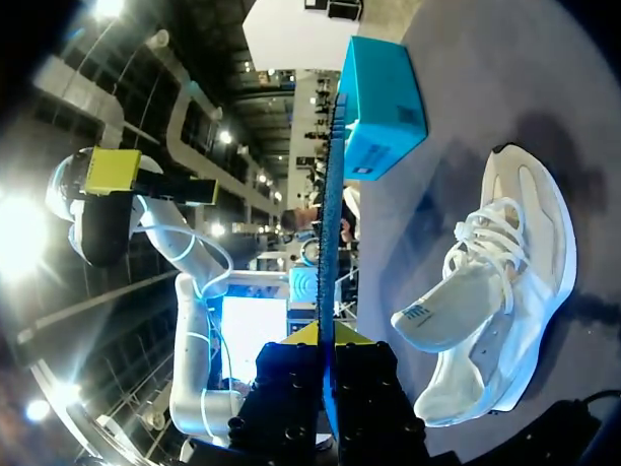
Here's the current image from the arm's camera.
[request] Judge whether the surface at (147, 286) lies more than 1.9 metres away from the camera.
a. Yes
b. No
[reply] a
[request] Checking: how far is the surface at (501, 219) from my camera right now?
a. 0.11 metres
b. 0.05 metres
[reply] a
[request] Tell me the distance between the surface at (228, 332) and the surface at (407, 165).
a. 2.02 metres
b. 1.18 metres
[reply] a
[request] Which sits closer to the camera, the surface at (407, 165) or the surface at (228, 332), in this frame?
a. the surface at (228, 332)
b. the surface at (407, 165)
[reply] b
[request] Less than 5 metres between the lens and the surface at (216, 139)?
a. Yes
b. No
[reply] b
[request] When you look at this photo, can you tell me which of the two, the surface at (270, 121) or the surface at (320, 86), is positioned farther away from the camera that took it?
a. the surface at (320, 86)
b. the surface at (270, 121)
[reply] b
[request] Estimate the true distance between the surface at (320, 86) and the surface at (501, 219).
a. 7.72 metres
b. 3.58 metres
[reply] a
